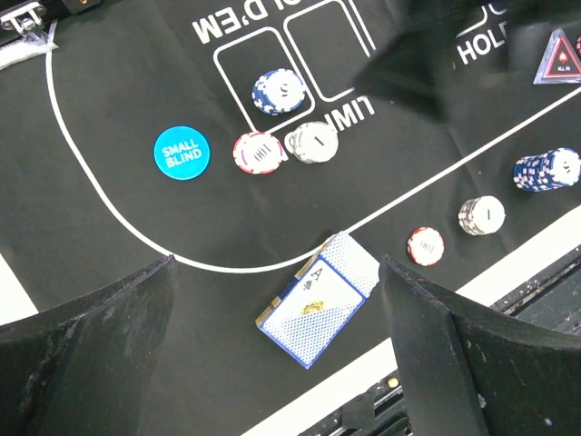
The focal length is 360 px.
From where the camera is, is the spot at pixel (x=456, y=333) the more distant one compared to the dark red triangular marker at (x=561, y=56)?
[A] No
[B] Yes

[A] No

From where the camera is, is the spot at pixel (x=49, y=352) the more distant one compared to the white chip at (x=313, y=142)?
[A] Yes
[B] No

[B] No

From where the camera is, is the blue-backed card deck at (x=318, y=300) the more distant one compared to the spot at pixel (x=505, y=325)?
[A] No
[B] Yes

[B] Yes

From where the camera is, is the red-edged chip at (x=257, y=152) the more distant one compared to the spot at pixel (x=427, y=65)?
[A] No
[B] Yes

[B] Yes

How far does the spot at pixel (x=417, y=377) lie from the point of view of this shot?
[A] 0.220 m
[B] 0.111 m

[B] 0.111 m

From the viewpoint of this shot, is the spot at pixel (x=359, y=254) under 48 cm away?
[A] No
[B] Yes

[B] Yes

